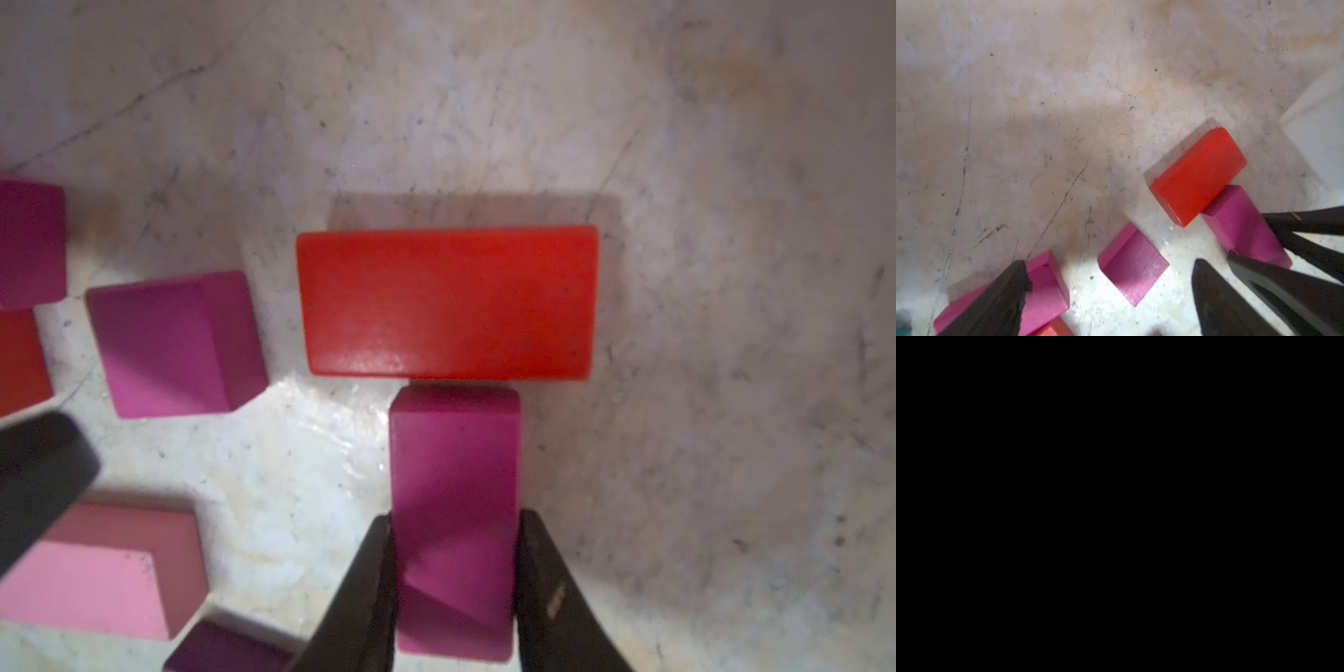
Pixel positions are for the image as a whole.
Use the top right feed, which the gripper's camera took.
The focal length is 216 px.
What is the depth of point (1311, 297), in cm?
9.3
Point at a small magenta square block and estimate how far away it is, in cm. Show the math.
Location: (1132, 271)
Opposite edges: (1113, 283), (1152, 244)
Apparent size = √((1152 - 1113)² + (283 - 244)²) = 55 px
Physical size ≈ 3.0 cm
Distance from the camera = focal length × physical size / apparent size = 216 × 3.0 / 55 = 11.8 cm
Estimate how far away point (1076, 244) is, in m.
0.13
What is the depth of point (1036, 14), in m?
0.14
